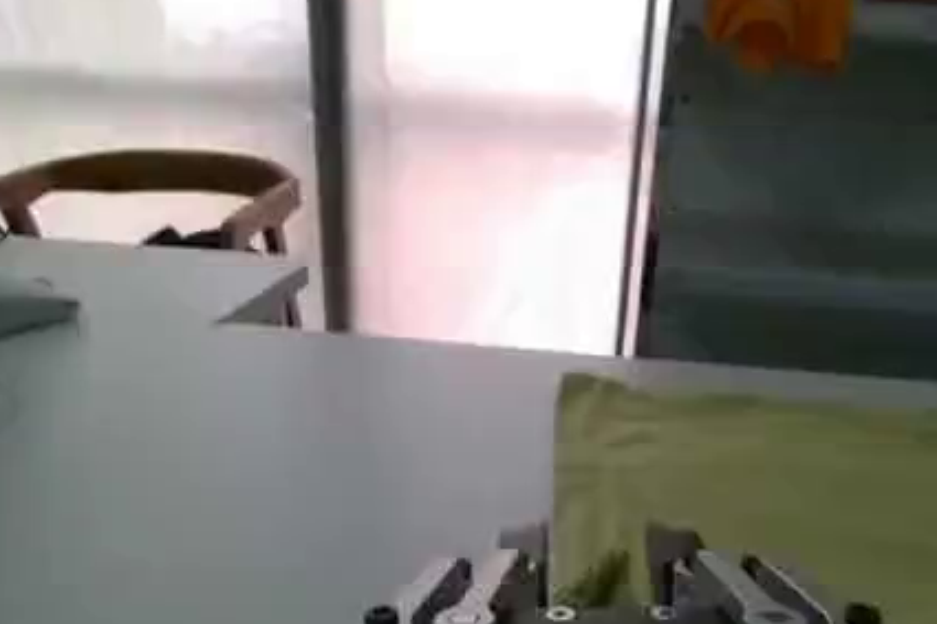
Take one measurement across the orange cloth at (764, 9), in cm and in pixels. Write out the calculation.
Actual span ≈ 17.9 cm
Edge pixels: (708, 9), (849, 9)
Span in pixels = 849 - 708 = 141 px
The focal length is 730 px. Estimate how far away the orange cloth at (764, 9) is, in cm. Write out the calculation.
Depth = focal length × actual span / span in pixels = 730 × 17.9 / 141 = 92.7 cm
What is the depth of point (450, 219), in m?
1.689
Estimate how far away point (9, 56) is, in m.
1.678
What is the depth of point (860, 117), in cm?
132.6
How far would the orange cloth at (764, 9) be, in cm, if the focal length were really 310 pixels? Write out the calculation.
Depth = focal length × actual span / span in pixels = 310 × 17.9 / 141 = 39.4 cm
